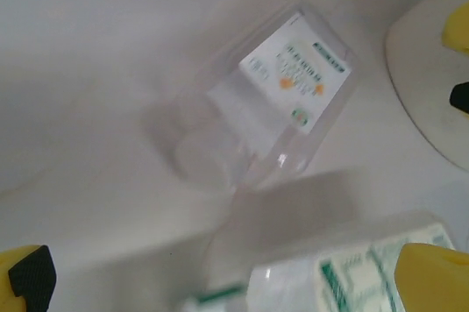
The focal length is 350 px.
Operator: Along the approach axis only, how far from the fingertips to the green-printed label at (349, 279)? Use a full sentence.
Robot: The remaining forward travel before the fingers are even with the green-printed label at (349, 279) is 49 millimeters.
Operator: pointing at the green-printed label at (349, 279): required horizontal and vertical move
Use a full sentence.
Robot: In the wrist camera view, aligning the jaws with the green-printed label at (349, 279) takes a move of 61 millimeters to the right and 62 millimeters down.
